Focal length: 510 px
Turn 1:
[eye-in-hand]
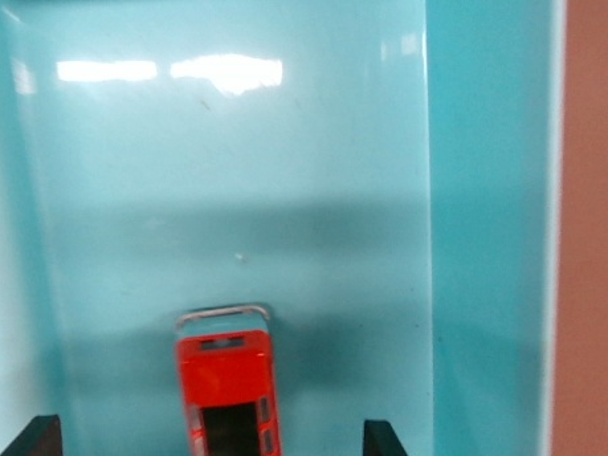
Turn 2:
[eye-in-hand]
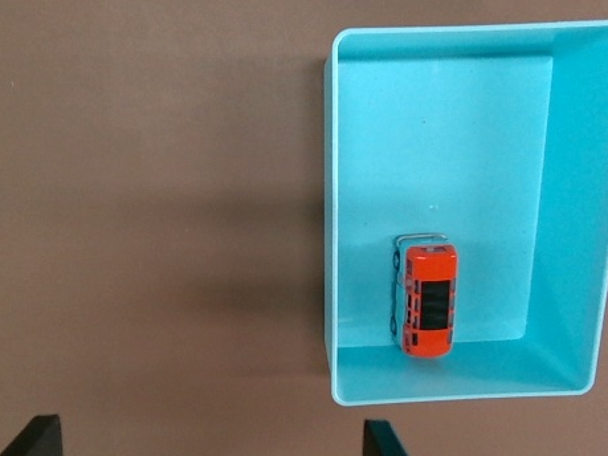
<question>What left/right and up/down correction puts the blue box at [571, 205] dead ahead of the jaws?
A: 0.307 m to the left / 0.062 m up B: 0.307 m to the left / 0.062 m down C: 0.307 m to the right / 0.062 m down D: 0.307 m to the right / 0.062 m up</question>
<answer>D</answer>
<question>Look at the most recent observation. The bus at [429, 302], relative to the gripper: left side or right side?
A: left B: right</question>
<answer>B</answer>
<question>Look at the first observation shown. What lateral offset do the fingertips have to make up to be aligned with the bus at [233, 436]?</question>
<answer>0.003 m to the right</answer>
